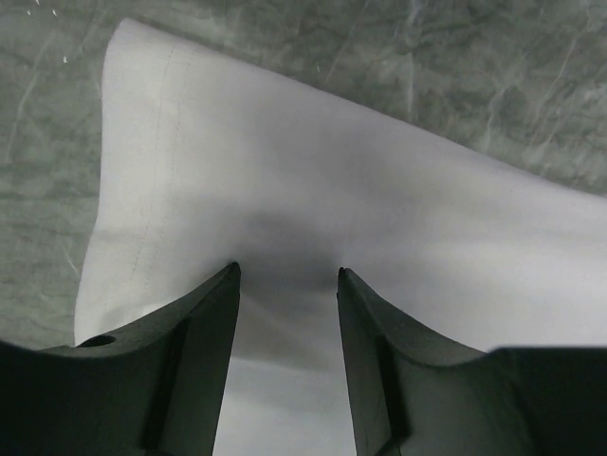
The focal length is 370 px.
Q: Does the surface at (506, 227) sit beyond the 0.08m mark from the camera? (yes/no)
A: yes
